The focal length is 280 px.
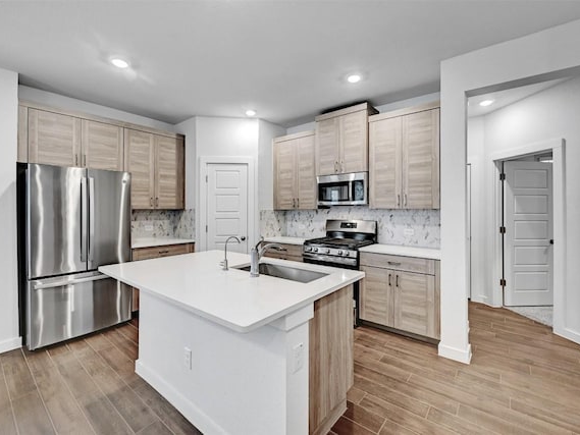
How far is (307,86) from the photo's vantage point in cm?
318

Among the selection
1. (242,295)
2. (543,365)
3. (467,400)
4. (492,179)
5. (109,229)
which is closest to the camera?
(242,295)

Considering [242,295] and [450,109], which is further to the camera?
[450,109]

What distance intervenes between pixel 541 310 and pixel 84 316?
5.60 metres

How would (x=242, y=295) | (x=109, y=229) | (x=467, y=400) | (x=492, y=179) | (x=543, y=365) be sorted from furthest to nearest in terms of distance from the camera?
1. (x=492, y=179)
2. (x=109, y=229)
3. (x=543, y=365)
4. (x=467, y=400)
5. (x=242, y=295)

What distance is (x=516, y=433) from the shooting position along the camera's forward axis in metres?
1.68

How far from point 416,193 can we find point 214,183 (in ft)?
9.09

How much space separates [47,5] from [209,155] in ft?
7.76

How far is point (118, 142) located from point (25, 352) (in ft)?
8.20

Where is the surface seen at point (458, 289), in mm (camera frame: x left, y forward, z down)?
(-1526, 2515, 655)

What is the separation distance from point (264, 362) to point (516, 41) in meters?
3.02

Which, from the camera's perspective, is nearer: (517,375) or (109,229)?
(517,375)

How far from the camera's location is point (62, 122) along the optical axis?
3265 mm

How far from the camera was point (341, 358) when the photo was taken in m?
1.84

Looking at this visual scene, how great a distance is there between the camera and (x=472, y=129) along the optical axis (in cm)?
400

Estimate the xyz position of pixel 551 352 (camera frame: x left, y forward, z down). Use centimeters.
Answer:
(-250, 262, 129)

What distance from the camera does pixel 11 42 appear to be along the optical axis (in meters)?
2.37

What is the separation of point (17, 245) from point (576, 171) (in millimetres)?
5775

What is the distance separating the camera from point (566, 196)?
2994mm

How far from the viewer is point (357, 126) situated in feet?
11.6

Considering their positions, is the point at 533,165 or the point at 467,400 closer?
the point at 467,400

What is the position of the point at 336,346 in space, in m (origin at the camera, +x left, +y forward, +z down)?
(-0.30, 1.79, 0.82)

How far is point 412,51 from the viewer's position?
2459 millimetres
